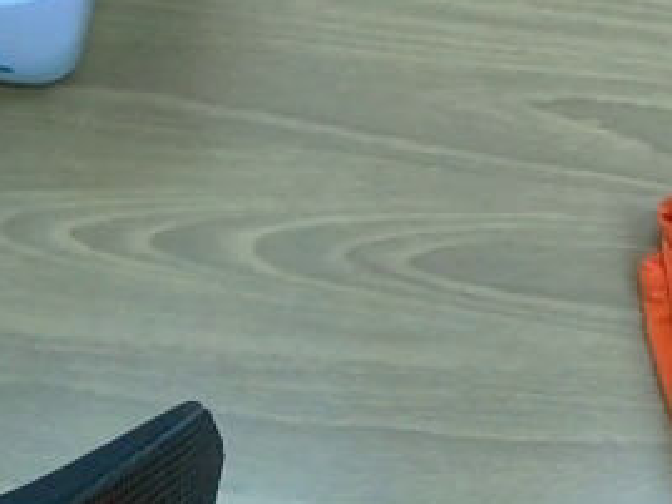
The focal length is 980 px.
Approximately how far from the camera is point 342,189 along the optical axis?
381mm

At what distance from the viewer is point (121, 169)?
0.381 metres

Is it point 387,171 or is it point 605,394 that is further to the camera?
point 387,171

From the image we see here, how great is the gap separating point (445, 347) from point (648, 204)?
10.5 cm

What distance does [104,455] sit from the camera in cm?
12.7

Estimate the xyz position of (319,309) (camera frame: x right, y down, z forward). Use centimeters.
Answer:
(-0.5, 2.1, 36.0)

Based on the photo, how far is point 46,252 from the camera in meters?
0.366

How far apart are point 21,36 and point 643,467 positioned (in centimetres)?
25.5

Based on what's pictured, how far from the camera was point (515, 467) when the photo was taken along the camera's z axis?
337 millimetres

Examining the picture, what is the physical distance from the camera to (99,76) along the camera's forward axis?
1.301ft

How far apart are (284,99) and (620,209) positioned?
139mm

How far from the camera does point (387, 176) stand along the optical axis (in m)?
0.384

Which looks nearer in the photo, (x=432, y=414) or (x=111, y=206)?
(x=432, y=414)

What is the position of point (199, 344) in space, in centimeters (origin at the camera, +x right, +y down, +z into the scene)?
(-4.6, 3.3, 35.3)

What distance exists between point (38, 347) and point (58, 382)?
14 millimetres

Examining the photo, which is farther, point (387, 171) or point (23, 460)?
point (387, 171)

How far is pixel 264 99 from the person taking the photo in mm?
396

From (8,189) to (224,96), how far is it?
0.275 feet

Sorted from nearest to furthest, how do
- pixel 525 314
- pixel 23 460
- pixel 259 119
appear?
1. pixel 23 460
2. pixel 525 314
3. pixel 259 119

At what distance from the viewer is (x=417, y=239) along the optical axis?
37.3cm

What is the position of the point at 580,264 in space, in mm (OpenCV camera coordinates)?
(94, 5, 371)

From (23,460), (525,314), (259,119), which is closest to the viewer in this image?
(23,460)

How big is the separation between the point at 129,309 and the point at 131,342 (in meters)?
0.012
